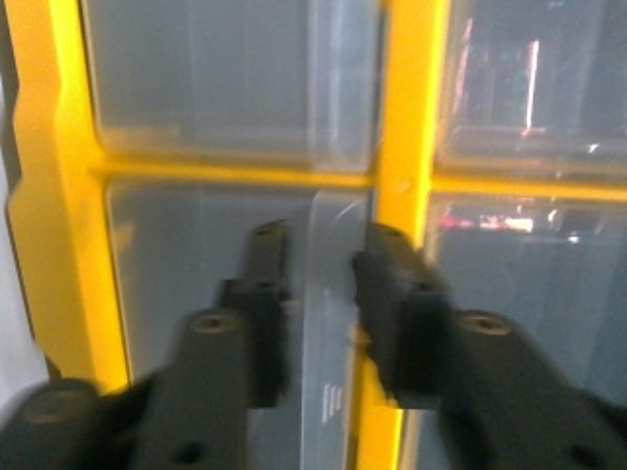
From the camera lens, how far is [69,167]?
11.4 cm

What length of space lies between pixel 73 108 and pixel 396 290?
10.0 cm

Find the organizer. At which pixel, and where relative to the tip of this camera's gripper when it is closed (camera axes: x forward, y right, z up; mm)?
(402, 118), offset (-14, 20, 33)

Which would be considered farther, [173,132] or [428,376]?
[173,132]

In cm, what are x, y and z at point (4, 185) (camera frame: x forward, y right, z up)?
(11.9, -9.2, 1.5)

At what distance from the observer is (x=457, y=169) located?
0.308 feet

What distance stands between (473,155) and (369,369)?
52 millimetres

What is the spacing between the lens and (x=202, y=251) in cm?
10.2

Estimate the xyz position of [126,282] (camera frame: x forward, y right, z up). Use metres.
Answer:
(0.124, -0.056, -0.014)

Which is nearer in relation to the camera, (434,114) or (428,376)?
(428,376)

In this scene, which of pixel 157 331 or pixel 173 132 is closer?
pixel 173 132

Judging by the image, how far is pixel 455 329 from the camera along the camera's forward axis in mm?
70

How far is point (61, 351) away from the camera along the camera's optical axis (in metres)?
0.133

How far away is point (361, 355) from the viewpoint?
0.098m

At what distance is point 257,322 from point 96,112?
0.285 ft

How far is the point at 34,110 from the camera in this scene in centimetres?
10.9

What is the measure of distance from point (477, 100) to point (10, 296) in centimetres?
14.0

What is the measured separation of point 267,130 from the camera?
9.0 centimetres
